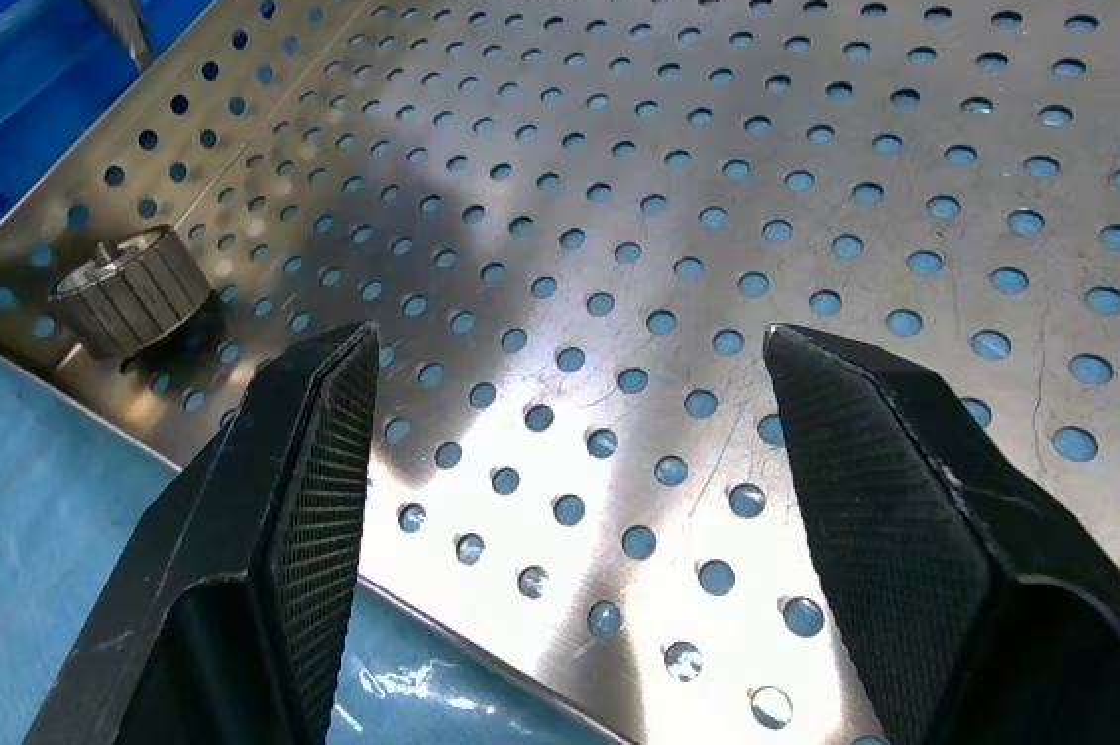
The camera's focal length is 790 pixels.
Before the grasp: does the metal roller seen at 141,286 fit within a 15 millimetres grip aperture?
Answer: No.
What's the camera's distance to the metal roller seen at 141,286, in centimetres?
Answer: The metal roller seen at 141,286 sits about 19.8 centimetres away.
